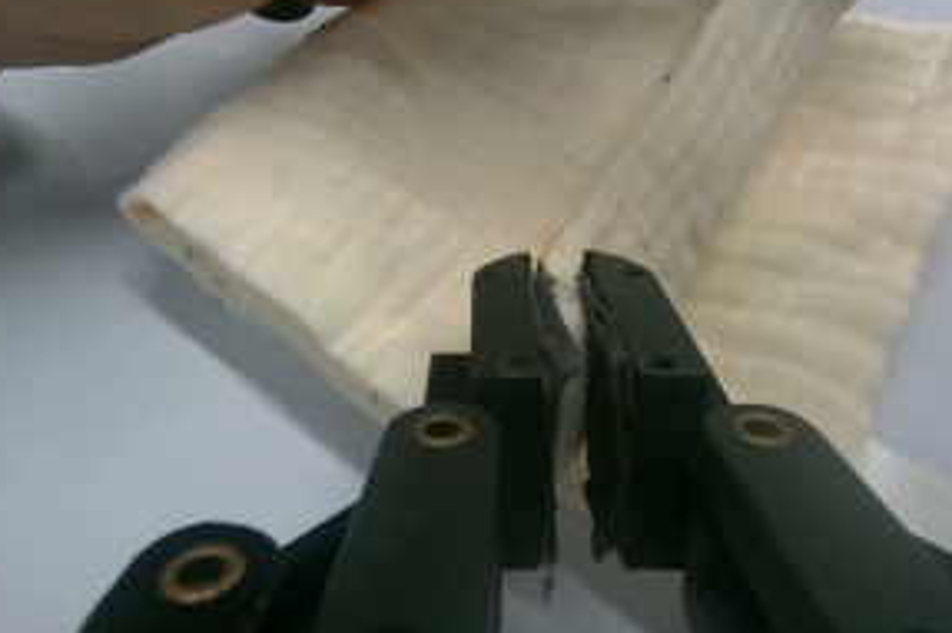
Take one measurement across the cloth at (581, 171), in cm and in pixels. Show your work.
Actual size ≈ 14.5 cm
Endpoints: (288, 56), (909, 300)
Apparent size = √((909 − 288)² + (300 − 56)²) = 667 px
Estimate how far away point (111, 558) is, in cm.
13.4
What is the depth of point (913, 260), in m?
0.142
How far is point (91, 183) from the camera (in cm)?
19.7
